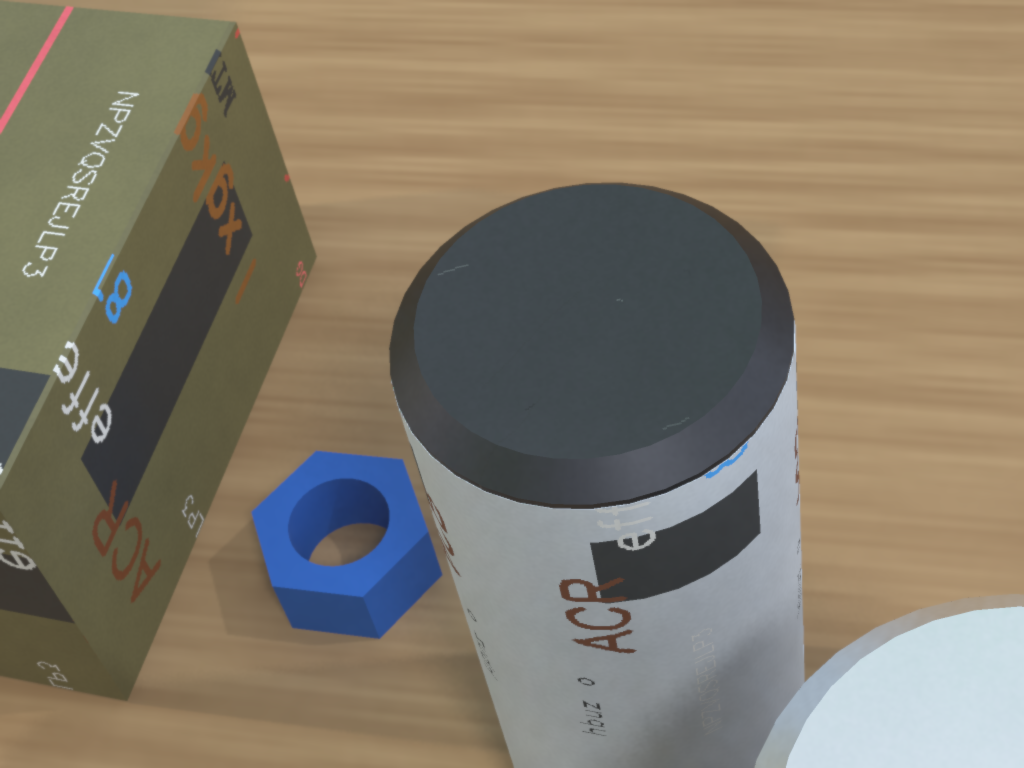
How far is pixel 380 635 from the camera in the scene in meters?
0.367

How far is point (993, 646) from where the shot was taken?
0.215 metres

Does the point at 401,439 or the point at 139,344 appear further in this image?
the point at 401,439

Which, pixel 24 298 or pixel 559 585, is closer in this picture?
pixel 559 585

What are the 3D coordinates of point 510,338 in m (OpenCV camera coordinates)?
(0.000, -0.006, 0.236)

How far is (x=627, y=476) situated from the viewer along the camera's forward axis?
8.81 inches

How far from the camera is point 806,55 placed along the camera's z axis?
0.448 meters

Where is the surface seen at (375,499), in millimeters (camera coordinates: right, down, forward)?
(-28, 23, 374)

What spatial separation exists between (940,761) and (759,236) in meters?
0.222

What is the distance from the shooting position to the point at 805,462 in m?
0.378

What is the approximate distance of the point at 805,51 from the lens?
1.472 ft

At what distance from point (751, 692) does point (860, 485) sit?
0.344 ft

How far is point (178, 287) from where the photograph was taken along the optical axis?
36.3 centimetres

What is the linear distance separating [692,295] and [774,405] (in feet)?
0.059

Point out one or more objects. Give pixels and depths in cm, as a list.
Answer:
- nut (330, 508): 37.8 cm

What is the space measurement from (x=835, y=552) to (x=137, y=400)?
0.139 meters

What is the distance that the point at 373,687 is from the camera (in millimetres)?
361

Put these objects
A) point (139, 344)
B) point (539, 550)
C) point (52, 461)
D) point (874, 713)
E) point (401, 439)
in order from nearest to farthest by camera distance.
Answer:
point (874, 713)
point (539, 550)
point (52, 461)
point (139, 344)
point (401, 439)
